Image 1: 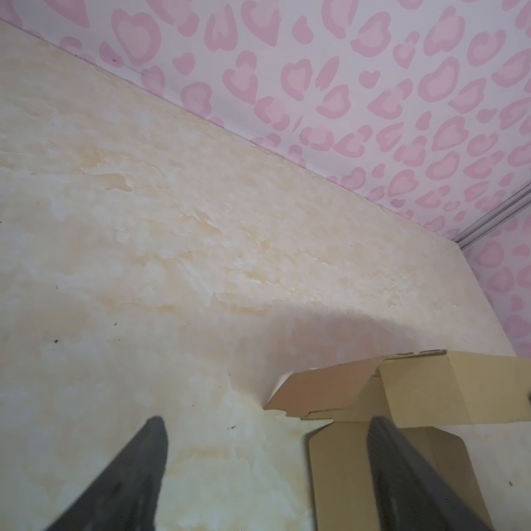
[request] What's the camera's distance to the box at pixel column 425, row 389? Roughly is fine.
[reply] Roughly 211 millimeters.
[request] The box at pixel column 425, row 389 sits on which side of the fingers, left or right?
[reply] Right for the box at pixel column 425, row 389.
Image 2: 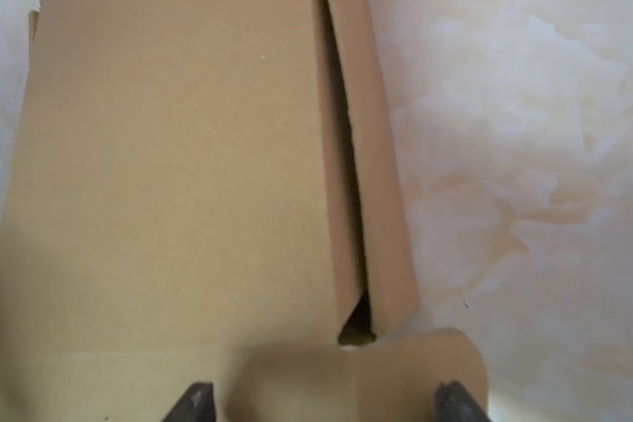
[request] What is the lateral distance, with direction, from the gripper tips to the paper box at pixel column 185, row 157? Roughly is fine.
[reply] That's 40 millimeters left.
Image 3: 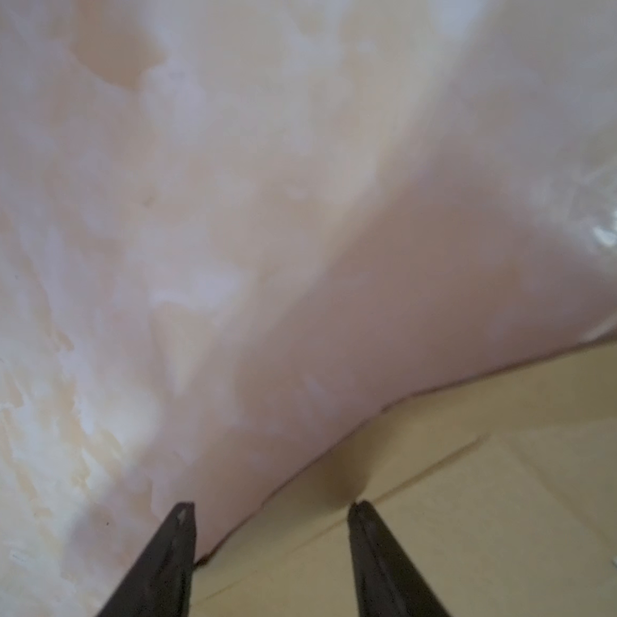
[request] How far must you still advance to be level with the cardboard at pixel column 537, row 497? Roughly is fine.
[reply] 7 millimeters more.
